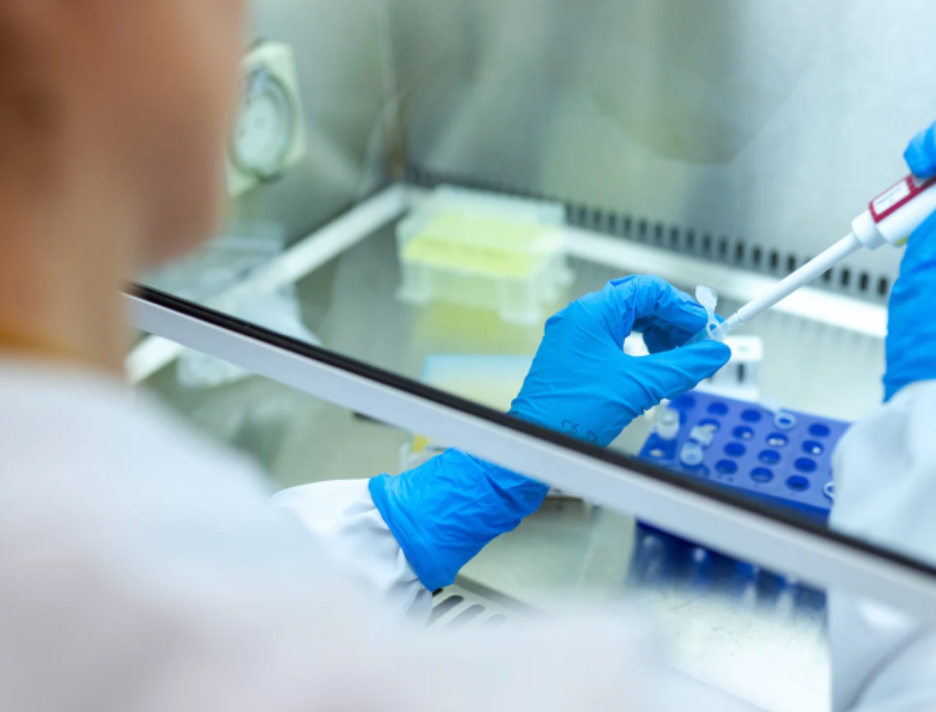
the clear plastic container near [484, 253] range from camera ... 1041 millimeters.
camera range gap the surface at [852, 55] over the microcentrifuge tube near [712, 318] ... 116 millimeters.
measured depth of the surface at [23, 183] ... 453 millimeters.
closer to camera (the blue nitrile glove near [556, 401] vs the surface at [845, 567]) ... The surface at [845, 567].
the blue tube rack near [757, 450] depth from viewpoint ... 790 millimeters.
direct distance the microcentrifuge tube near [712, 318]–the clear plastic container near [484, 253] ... 319 millimeters.
